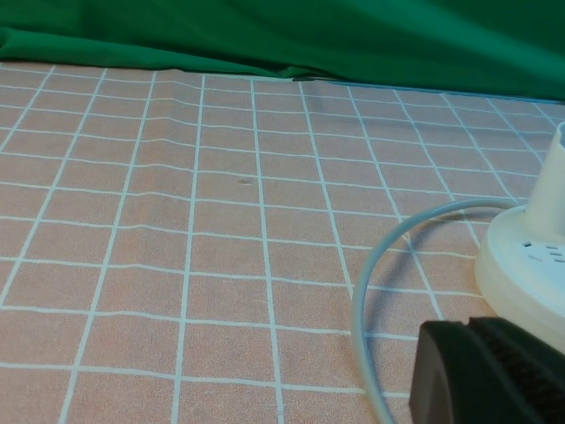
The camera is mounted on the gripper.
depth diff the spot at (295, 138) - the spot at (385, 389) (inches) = 8
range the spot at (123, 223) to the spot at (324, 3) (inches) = 13
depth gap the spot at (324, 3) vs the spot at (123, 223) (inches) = 8
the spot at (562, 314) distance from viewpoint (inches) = 13
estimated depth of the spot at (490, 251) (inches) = 15
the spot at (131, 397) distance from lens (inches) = 11
